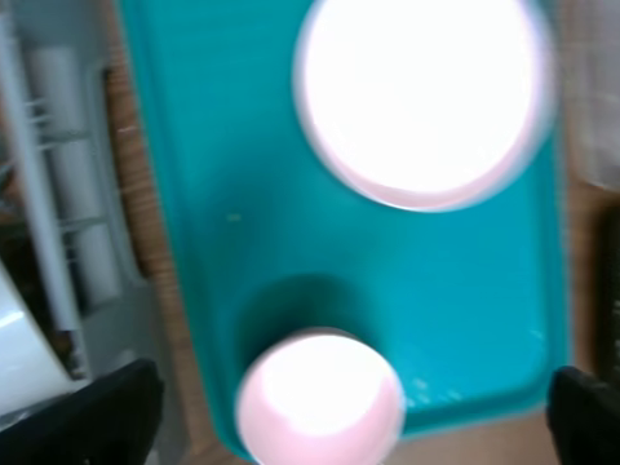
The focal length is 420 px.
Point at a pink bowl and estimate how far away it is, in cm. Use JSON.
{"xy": [319, 411], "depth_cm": 32.8}
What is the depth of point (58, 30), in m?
0.248
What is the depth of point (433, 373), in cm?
36.2
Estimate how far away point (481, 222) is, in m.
0.346
